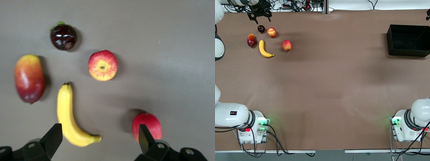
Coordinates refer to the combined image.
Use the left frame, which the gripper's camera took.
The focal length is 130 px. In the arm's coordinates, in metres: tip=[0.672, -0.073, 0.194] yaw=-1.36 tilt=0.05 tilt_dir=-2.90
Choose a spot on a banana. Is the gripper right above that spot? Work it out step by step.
Banana: pixel (70, 117)
Spot straight below the gripper: (104, 94)
Offset right in the picture ≈ -0.091 m
Offset up in the picture ≈ -0.055 m
Picture right, in the arm's axes = (cos(yaw), sin(yaw)) = (cos(-1.36), sin(-1.36)) = (0.209, -0.978)
Picture up, in the arm's axes = (-sin(yaw), cos(yaw)) = (0.978, 0.209)
Move = offset right × picture right + offset up × picture up = -0.091 × (0.209, -0.978) + (-0.055) × (0.978, 0.209) = (-0.073, 0.078) m
Target = tip + move = (0.672, -0.073) + (-0.073, 0.078) = (0.599, 0.005) m
Distance to move = √((-0.073)² + 0.078²) = 0.107 m
Lined up (within 0.02 m)? 0.107 ≥ 0.02, so no
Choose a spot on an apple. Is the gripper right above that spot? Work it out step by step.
Apple: pixel (103, 65)
Spot straight below the gripper: (104, 94)
Offset right in the picture ≈ 0.000 m
Offset up in the picture ≈ 0.080 m
Picture right, in the arm's axes = (cos(yaw), sin(yaw)) = (cos(-1.36), sin(-1.36)) = (0.209, -0.978)
Picture up, in the arm's axes = (-sin(yaw), cos(yaw)) = (0.978, 0.209)
Move = offset right × picture right + offset up × picture up = 0.000 × (0.209, -0.978) + 0.080 × (0.978, 0.209) = (0.078, 0.017) m
Target = tip + move = (0.672, -0.073) + (0.078, 0.017) = (0.750, -0.056) m
Distance to move = √(0.078² + 0.017²) = 0.080 m
Lined up (within 0.02 m)? 0.080 ≥ 0.02, so no
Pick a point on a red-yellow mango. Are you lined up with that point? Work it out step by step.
Red-yellow mango: pixel (30, 79)
Spot straight below the gripper: (104, 94)
Offset right in the picture ≈ -0.170 m
Offset up in the picture ≈ 0.051 m
Picture right, in the arm's axes = (cos(yaw), sin(yaw)) = (cos(-1.36), sin(-1.36)) = (0.209, -0.978)
Picture up, in the arm's axes = (-sin(yaw), cos(yaw)) = (0.978, 0.209)
Move = offset right × picture right + offset up × picture up = -0.170 × (0.209, -0.978) + 0.051 × (0.978, 0.209) = (0.014, 0.177) m
Target = tip + move = (0.672, -0.073) + (0.014, 0.177) = (0.686, 0.104) m
Distance to move = √(0.014² + 0.177²) = 0.178 m
Lined up (within 0.02 m)? 0.178 ≥ 0.02, so no
